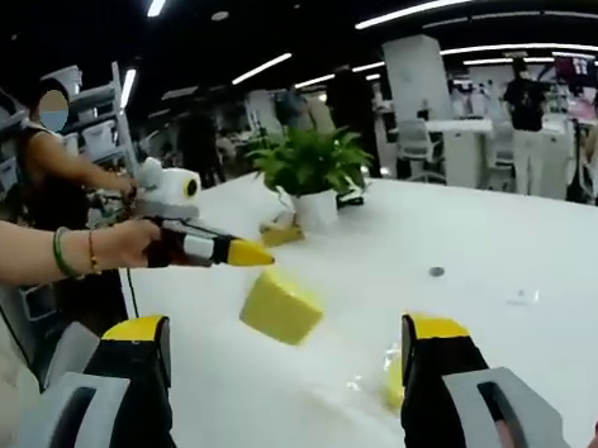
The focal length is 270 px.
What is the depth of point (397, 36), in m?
4.557
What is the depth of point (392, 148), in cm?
407.8
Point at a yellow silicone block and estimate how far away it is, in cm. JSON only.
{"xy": [280, 310], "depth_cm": 28.1}
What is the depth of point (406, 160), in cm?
333.3
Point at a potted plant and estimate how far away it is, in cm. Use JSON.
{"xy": [312, 165], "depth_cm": 77.5}
